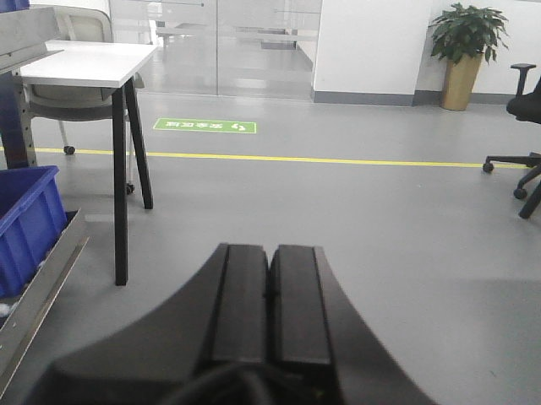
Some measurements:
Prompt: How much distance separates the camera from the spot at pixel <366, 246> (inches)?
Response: Somewhere near 70.0 in.

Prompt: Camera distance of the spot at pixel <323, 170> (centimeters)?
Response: Maybe 250.1 cm.

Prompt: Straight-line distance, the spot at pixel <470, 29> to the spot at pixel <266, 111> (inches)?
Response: Roughly 74.2 in.

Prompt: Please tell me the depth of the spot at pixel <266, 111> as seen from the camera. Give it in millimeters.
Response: Somewhere near 3635 mm.

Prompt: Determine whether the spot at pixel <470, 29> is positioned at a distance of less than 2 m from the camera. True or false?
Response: false

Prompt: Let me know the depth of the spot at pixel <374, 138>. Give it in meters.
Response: 3.095 m from the camera.

